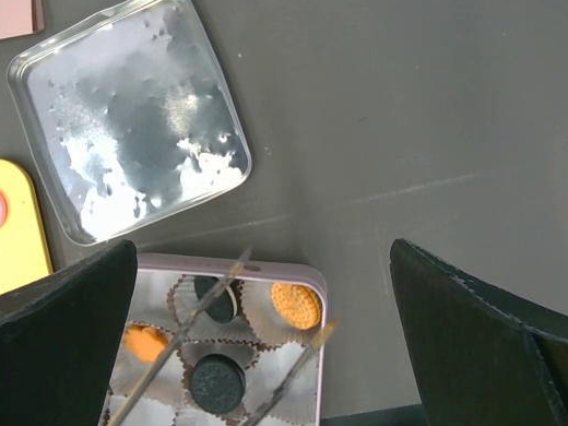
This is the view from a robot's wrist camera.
Q: Moving the lid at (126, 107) horizontally to reach the black round cookie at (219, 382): right or left?
A: Right.
Q: To bring the black round cookie over to the lid, does the robot need to move it down or up in the image?
A: Up.
